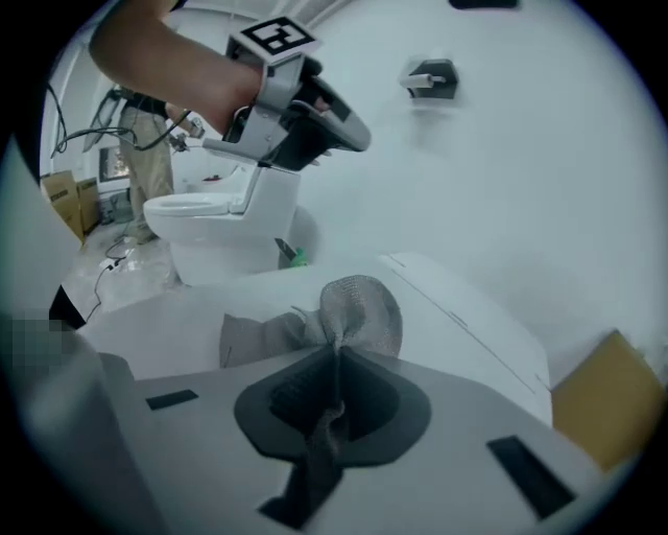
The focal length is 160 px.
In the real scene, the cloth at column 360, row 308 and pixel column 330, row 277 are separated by 3.7 inches, point to point.
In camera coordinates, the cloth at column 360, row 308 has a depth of 4.7 inches.
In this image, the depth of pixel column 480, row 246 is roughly 13.6 inches.
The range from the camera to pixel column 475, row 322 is 7.7 inches.
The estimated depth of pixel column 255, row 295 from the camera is 5.8 inches.
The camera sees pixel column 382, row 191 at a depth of 22.2 inches.
